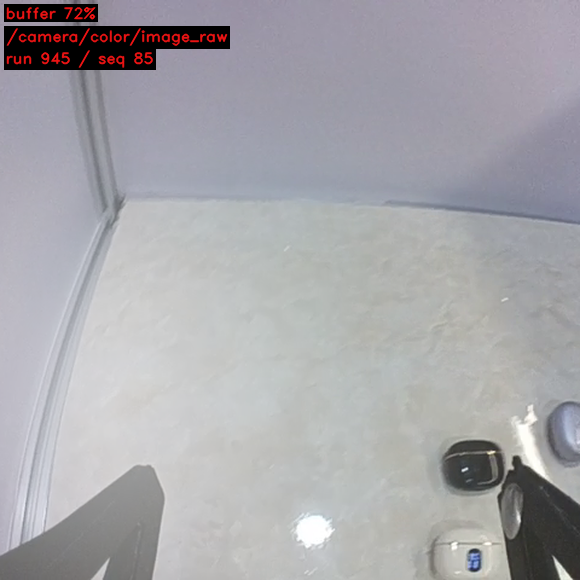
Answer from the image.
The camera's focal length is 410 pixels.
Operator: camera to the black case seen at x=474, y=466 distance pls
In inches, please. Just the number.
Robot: 12.0
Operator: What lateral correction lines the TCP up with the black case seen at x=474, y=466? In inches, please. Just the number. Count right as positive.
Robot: +4.7
